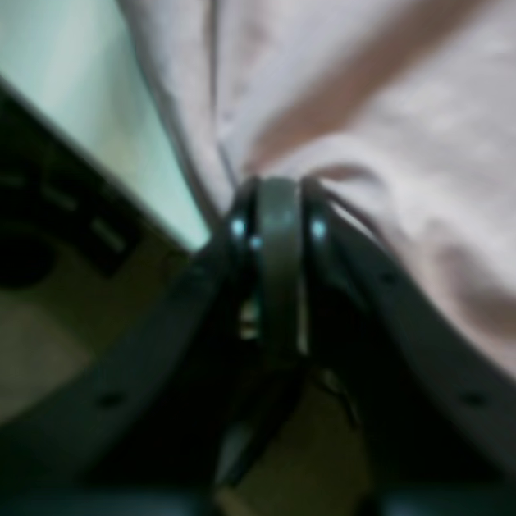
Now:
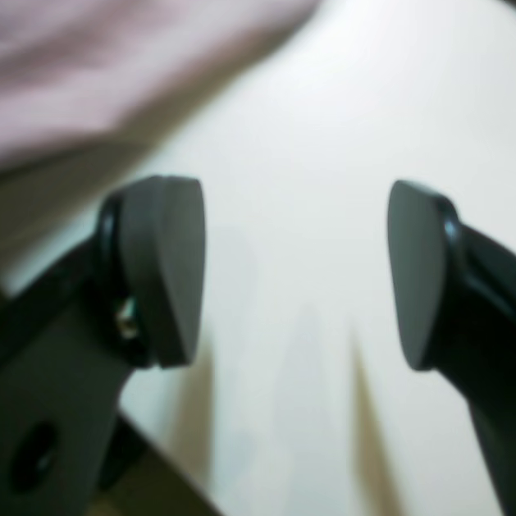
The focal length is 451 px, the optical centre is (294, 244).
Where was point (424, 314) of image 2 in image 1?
on the gripper
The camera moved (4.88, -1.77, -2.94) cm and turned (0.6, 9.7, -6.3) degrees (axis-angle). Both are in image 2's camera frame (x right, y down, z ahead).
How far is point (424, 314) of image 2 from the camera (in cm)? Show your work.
In image 1: it moves with the camera, so can't triangulate
Depth by eye ≈ 8.8 cm
